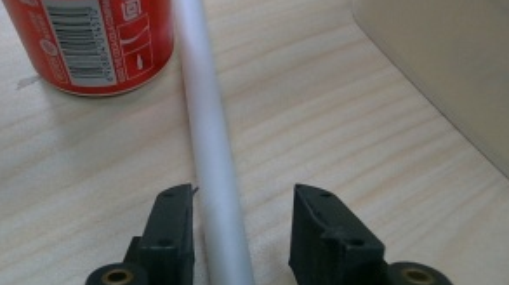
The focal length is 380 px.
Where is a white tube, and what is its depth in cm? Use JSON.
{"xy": [216, 172], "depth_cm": 12.3}
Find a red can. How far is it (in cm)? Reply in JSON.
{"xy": [85, 35], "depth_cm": 11.4}
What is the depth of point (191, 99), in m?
0.139
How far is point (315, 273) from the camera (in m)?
0.082
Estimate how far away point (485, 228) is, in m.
0.125
